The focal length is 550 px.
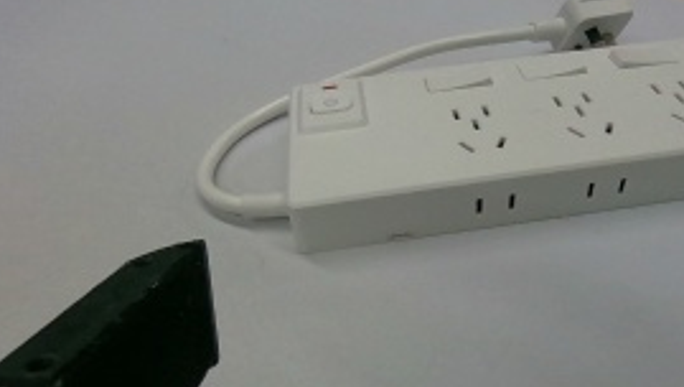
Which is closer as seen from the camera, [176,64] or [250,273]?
[250,273]

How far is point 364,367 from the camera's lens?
0.17 meters

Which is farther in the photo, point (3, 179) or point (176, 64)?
point (176, 64)

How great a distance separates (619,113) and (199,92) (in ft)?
0.72

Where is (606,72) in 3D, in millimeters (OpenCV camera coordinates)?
(120, -55, 240)

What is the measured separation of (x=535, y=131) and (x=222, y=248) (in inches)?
5.20

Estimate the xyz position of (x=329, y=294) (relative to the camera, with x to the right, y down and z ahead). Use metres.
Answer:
(-0.004, 0.036, 0.198)

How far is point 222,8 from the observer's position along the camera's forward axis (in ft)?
1.35

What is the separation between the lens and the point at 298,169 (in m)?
0.22

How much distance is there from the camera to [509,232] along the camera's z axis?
0.683 ft

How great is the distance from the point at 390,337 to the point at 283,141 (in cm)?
12.6

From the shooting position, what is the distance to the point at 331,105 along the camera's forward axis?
0.24 m

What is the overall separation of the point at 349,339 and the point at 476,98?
0.12 m

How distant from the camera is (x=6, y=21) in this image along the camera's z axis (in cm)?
44.2

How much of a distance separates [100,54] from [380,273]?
267mm

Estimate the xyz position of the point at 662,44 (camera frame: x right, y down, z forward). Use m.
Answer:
(0.155, -0.072, 0.253)

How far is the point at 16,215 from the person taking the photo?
0.26 metres

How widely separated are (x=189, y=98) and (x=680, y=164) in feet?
0.81

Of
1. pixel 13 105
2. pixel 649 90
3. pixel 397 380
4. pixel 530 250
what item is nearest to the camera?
pixel 397 380

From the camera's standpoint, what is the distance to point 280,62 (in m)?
0.34

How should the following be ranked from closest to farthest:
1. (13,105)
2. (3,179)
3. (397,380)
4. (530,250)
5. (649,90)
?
(397,380), (530,250), (649,90), (3,179), (13,105)

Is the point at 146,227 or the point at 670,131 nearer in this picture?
the point at 670,131

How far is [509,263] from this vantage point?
7.73 inches
